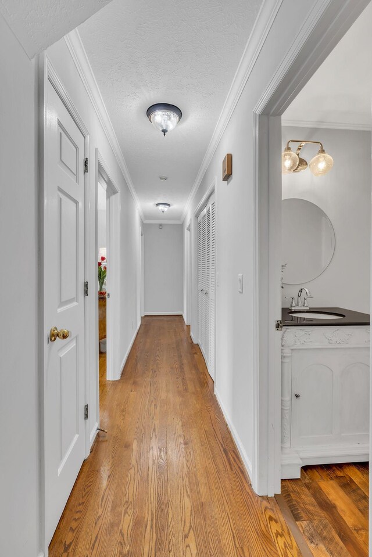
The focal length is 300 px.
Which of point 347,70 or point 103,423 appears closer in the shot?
point 347,70

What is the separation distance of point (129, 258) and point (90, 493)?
2932 millimetres

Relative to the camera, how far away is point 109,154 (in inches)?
108

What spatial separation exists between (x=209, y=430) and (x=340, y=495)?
0.92m

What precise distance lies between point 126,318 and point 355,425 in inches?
105

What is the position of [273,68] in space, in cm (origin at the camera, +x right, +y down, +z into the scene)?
(39, -95, 138)

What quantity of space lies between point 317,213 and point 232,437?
6.08 ft

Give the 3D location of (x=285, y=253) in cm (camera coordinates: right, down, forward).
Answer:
(82, -21, 251)

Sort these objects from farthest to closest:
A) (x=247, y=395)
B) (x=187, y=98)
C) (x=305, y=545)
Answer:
(x=187, y=98) > (x=247, y=395) > (x=305, y=545)

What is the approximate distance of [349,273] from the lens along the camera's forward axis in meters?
2.53

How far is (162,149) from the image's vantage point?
10.1 ft

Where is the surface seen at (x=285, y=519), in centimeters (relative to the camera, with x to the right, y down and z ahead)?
(46, 112, 142)

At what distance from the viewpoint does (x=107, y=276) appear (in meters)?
3.20

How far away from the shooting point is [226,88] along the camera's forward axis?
2033 millimetres

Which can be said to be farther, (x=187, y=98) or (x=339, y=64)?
(x=187, y=98)

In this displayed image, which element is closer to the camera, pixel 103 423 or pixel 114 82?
pixel 114 82

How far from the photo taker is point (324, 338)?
1.77 meters

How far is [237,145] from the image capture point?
80.4 inches

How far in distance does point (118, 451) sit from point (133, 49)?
94.6 inches

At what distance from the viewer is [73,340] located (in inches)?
65.6

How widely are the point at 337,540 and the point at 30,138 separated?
2038 millimetres

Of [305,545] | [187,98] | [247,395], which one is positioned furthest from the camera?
[187,98]

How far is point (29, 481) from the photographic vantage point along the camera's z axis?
1.09m
